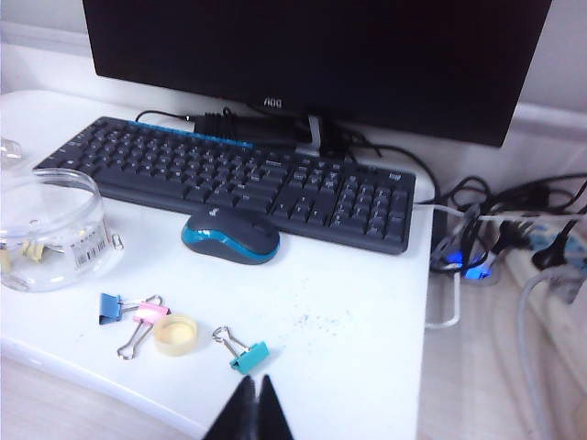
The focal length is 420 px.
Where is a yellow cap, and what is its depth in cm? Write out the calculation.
Location: (174, 334)
Edge pixels: (153, 335), (197, 335)
Size in the image = 197 - 153 = 44 px
True size ~ 3.3 cm
Depth = focal length * true size / size in the image = 420 * 3.3 / 44 = 31.5 cm
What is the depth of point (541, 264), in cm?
46.5
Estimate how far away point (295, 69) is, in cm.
49.3
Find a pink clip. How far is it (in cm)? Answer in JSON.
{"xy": [150, 313], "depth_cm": 33.7}
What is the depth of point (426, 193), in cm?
53.7
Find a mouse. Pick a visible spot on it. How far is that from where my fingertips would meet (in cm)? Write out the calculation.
Where the fingertips would meet: pixel (259, 381), depth ~ 9.6 cm
Mouse: pixel (229, 234), depth ~ 39.3 cm
Forward = object depth - fingertip depth = 39.3 - 9.6 = 29.7 cm
Right of the fingertips ~ -5.6 cm
Down from the fingertips ~ -2.3 cm
Straight-line distance = sqrt(forward**2 + right**2 + down**2) = sqrt(29.7**2 + (-5.6)**2 + (-2.3)**2) = 30.3 cm
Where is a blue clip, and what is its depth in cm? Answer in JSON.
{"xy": [109, 307], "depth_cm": 33.9}
